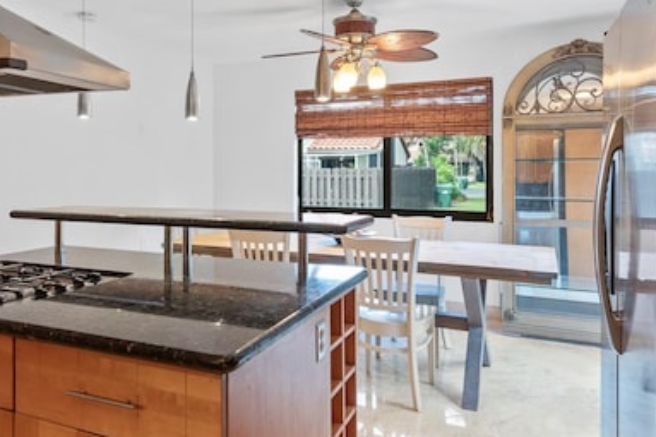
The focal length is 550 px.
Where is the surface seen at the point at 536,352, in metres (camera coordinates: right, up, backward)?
(1.43, -0.91, -4.08)

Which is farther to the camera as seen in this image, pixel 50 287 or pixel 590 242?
pixel 590 242

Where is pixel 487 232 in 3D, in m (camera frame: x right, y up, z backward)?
(1.27, -0.10, -4.64)

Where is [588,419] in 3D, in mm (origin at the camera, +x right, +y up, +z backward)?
(1307, -1007, -3053)

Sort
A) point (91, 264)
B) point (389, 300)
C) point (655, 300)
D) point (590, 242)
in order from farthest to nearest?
1. point (590, 242)
2. point (389, 300)
3. point (91, 264)
4. point (655, 300)

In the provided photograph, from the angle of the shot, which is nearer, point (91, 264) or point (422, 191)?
point (91, 264)

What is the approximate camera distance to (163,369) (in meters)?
1.23

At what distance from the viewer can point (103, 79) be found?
72.8 inches

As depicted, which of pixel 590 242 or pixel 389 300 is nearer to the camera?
pixel 389 300

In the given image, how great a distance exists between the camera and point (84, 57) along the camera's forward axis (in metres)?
1.78

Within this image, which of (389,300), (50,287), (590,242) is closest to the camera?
(50,287)

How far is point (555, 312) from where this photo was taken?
15.0 ft

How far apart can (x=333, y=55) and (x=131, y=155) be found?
6.14 feet

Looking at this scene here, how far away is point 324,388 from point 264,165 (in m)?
3.82

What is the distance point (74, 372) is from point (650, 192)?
4.56 ft

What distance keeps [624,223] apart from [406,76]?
3528mm

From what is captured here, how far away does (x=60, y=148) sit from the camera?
3.69 metres

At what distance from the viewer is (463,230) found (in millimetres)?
4696

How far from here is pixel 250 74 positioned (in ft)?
17.5

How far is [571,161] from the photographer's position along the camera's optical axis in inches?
176

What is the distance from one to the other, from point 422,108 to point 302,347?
354 centimetres

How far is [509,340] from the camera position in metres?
4.34

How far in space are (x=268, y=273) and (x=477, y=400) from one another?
65.3 inches
